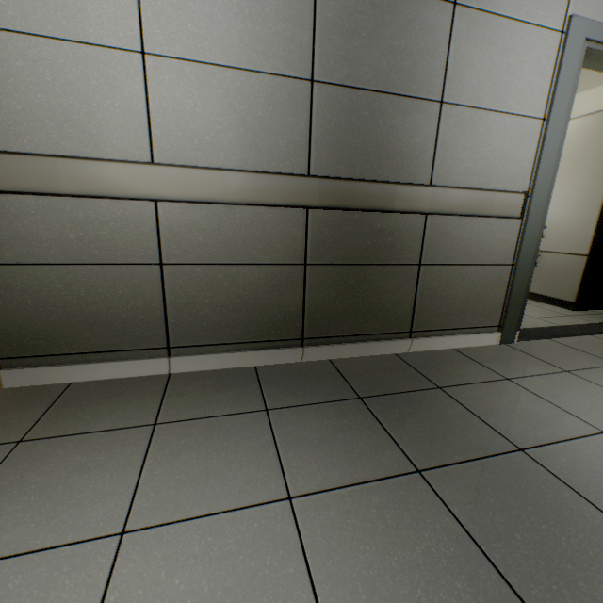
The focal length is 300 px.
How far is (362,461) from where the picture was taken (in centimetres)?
118

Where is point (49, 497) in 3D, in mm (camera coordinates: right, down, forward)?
(-823, 638, 984)

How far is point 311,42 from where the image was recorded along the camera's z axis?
1556mm

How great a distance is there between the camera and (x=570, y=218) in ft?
11.3

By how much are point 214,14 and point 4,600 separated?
86.7 inches

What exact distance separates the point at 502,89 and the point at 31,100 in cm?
256

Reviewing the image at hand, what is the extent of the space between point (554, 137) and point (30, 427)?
3.42 metres

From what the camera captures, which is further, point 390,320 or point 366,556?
point 390,320

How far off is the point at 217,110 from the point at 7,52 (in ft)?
2.82

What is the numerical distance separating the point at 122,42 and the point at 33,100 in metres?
0.47

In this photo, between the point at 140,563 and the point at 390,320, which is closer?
the point at 140,563

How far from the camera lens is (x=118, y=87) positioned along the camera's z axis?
140 cm

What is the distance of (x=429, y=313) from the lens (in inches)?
86.4

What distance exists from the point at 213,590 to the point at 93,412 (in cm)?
102

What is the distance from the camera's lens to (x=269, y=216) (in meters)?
1.72

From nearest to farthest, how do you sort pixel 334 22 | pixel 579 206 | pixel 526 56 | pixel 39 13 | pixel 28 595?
1. pixel 28 595
2. pixel 39 13
3. pixel 334 22
4. pixel 526 56
5. pixel 579 206

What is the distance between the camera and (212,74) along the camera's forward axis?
148 cm

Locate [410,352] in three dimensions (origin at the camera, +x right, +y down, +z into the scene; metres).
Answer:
(0.79, 0.37, 2.20)

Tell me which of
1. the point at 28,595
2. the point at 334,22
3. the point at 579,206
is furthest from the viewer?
the point at 579,206

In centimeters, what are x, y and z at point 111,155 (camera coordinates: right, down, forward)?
(-92, -70, 146)

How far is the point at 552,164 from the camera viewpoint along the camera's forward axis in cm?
211

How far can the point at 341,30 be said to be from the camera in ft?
5.17

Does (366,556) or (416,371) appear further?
(416,371)
